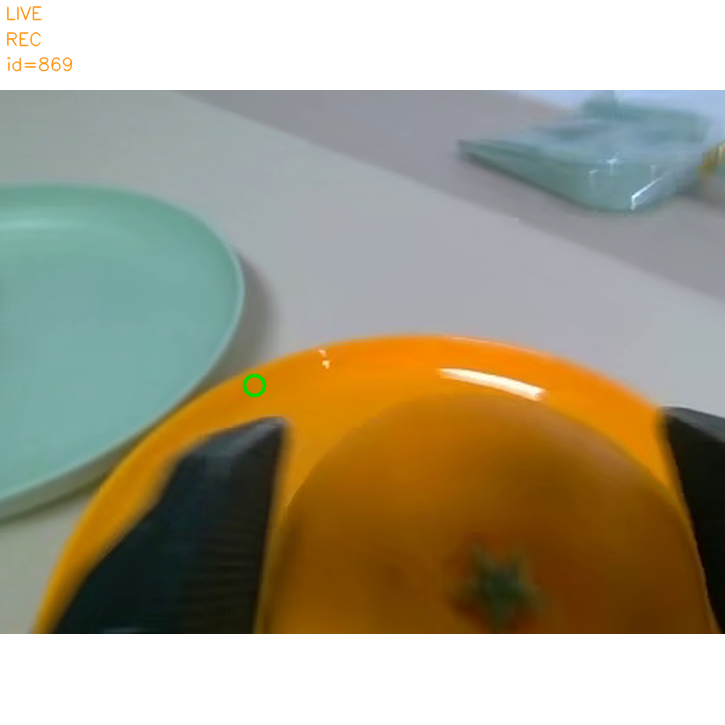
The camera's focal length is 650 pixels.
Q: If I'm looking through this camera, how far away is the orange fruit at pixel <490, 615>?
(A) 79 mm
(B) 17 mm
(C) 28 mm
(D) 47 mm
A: A
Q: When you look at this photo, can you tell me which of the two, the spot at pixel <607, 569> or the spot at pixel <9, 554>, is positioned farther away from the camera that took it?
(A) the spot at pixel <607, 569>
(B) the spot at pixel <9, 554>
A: B
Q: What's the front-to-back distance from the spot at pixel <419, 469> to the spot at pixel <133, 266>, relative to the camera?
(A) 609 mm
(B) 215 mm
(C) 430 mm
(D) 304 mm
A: B
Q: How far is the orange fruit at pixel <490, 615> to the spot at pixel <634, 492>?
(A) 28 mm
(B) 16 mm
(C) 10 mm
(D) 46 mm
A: A
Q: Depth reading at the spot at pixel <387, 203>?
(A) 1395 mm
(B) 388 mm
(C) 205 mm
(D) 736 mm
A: B
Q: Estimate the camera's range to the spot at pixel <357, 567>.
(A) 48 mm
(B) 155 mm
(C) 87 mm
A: C
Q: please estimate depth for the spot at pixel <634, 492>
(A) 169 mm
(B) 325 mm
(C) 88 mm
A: C
